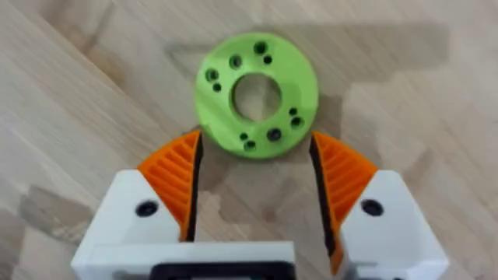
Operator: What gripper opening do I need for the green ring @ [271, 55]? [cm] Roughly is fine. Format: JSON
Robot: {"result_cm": 9}
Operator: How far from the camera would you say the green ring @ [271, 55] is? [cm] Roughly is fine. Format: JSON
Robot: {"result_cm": 19}
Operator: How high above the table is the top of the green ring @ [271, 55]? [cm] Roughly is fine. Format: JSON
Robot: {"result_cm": 2}
